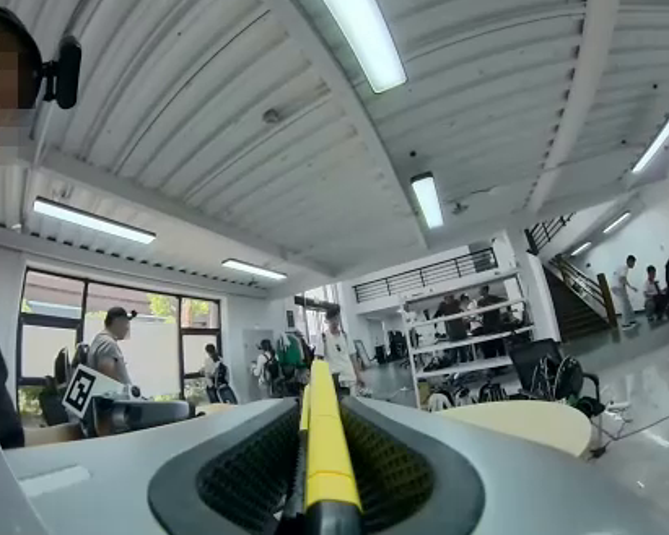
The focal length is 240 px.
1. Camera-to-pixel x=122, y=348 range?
3.01 metres.
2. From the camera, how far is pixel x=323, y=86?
1.50 metres.
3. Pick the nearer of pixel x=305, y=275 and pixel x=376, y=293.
Pixel x=305, y=275.
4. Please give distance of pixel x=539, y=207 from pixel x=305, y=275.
4.45 metres.
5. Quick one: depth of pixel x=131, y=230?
1.95 metres.
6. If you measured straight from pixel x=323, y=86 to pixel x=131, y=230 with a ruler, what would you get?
2.13 metres.
